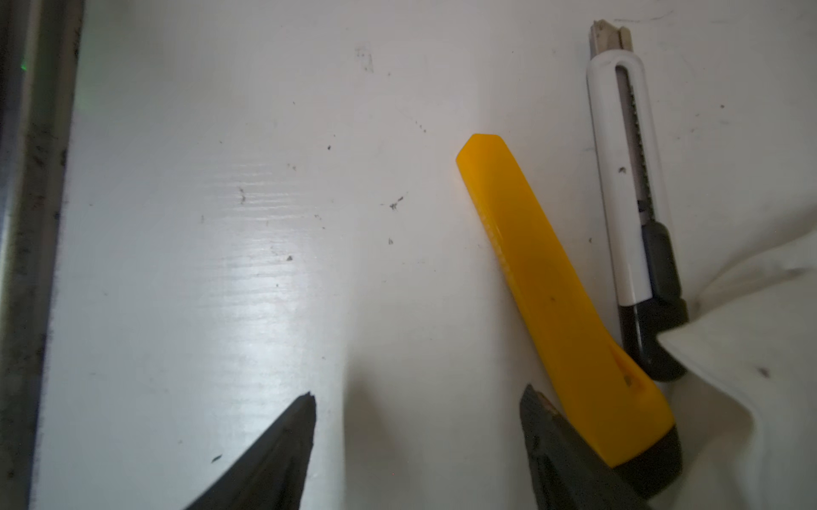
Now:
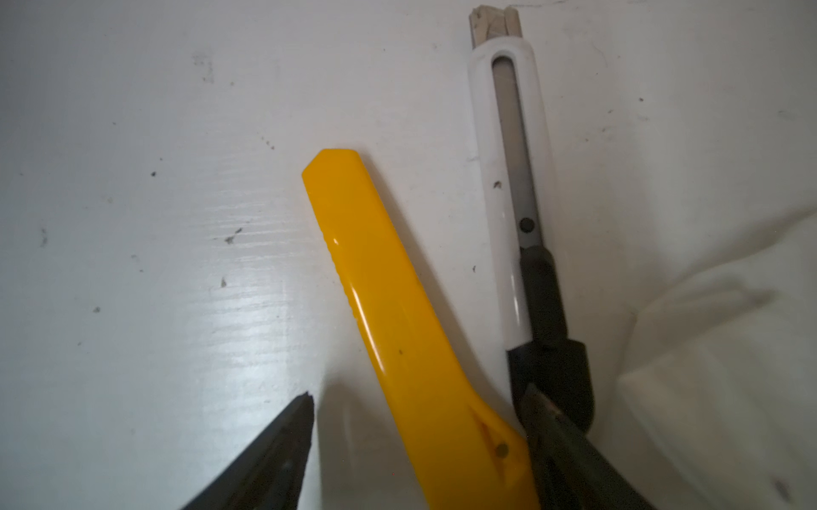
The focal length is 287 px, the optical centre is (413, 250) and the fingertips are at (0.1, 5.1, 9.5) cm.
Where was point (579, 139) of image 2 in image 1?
[672, 137]
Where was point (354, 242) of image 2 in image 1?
[507, 211]
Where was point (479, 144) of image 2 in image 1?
[597, 136]
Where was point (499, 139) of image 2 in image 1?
[623, 133]
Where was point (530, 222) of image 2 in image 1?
[642, 203]
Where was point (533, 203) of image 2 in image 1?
[645, 188]
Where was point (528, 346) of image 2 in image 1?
[646, 302]
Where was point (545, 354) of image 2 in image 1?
[661, 308]
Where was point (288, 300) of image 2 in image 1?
[442, 258]
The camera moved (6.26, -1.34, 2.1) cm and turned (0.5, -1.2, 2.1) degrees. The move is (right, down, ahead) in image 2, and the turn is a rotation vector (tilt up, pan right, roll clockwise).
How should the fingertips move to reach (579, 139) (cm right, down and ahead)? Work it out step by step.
Same point in image 1: (672, 137)
Lens distortion: small
With the camera's turn undone = (672, 137) rotated by (-0.5, 1.2, -2.1) degrees = (678, 128)
Parallax in x = 678 − 579 = 99 px
Pixels from centre = 678 − 413 = 265 px
Depth = (focal length × move right − pixels from centre × move ahead) ÷ parallax = (287 × 6.26 − 265 × 2.1) ÷ 99 = (1796.62 − 556.5) ÷ 99 = 1240.12 ÷ 99 = 12.5 cm
Right of the camera ≈ 7.2 cm
Down from the camera ≈ -4.5 cm
Offset = (right, down, depth) − fingertips = (7.2, -4.5, 12.5) − (0.1, 5.1, 9.5) = (7.1, -9.6, 3.0) cm
Between the fingers? no
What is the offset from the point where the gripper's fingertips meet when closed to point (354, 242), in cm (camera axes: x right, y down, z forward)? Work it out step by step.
Same point in image 1: (507, 211)
Lens distortion: small
With the camera's turn undone = (507, 211) rotated by (-0.5, 1.2, -2.1) degrees = (512, 210)
Parallax in x = 512 − 354 = 158 px
Pixels from centre = 512 − 413 = 99 px
Depth = (focal length × move right − pixels from centre × move ahead) ÷ parallax = (287 × 6.26 − 99 × 2.1) ÷ 158 = (1796.62 − 207.9) ÷ 158 = 1588.72 ÷ 158 = 10.1 cm
Right of the camera = (x − centre x) × depth ÷ focal length = (354 − 413) × 10.1 ÷ 287 = -2.1 cm
Down from the camera = (y − centre y) × depth ÷ focal length = (242 − 250) × 10.1 ÷ 287 = -0.3 cm
Offset = (right, down, depth) − fingertips = (-2.1, -0.3, 10.1) − (0.1, 5.1, 9.5) = (-2.2, -5.4, 0.6) cm
Between the fingers? no
